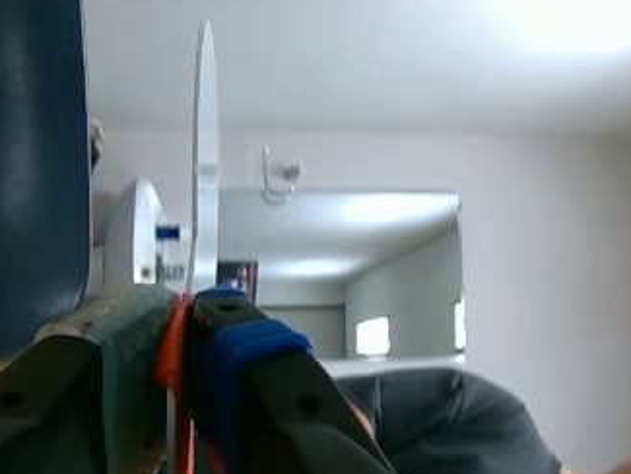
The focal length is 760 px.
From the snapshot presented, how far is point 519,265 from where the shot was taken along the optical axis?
2.71 meters

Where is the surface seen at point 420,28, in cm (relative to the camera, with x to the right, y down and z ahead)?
(26.9, -54.2, 205.2)

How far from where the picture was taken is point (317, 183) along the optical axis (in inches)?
106.30

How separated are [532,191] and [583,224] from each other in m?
0.21

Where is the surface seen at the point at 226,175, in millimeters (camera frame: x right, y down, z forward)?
(-317, -212, 2677)

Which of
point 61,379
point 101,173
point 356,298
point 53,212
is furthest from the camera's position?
point 356,298

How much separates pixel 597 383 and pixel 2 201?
247.4 centimetres

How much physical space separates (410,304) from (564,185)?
0.72 metres

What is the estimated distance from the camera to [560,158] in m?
2.80

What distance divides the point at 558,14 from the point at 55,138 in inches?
66.32

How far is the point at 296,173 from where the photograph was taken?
2697 millimetres

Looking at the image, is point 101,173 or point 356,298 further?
point 356,298

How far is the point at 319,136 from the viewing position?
2729mm

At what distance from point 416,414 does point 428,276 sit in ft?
6.16

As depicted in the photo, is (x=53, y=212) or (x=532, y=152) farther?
(x=532, y=152)

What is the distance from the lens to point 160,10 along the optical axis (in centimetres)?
193.6

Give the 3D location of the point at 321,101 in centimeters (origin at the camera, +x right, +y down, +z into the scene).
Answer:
(1.4, -43.0, 249.0)

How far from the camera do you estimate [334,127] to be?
2693 mm

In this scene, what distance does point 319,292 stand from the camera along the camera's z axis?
132.36 inches

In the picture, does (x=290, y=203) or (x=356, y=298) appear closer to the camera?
(x=290, y=203)

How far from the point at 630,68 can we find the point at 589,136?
0.54m

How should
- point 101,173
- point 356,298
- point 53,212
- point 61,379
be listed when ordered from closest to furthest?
point 61,379, point 53,212, point 101,173, point 356,298

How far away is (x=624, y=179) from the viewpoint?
2802 millimetres
